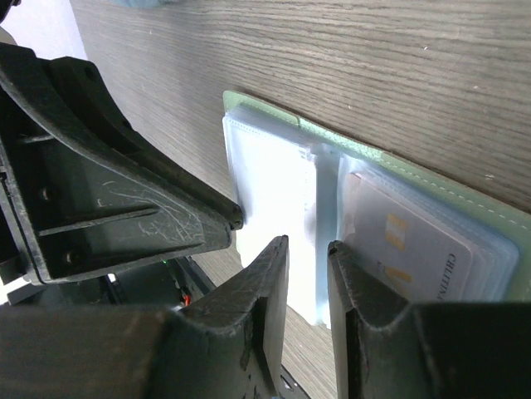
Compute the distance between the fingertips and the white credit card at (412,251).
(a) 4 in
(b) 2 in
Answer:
b
